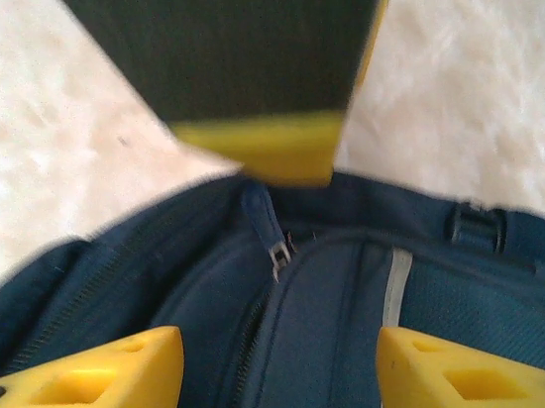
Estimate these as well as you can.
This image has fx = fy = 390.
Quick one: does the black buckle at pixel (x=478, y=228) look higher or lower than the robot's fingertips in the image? Higher.
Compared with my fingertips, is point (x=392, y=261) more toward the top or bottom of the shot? Top.
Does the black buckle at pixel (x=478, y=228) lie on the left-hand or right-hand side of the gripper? Right.
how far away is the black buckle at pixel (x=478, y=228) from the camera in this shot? 22.9 cm.
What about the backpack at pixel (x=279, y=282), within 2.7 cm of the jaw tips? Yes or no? No.
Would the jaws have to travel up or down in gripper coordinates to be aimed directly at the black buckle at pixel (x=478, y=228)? Down.
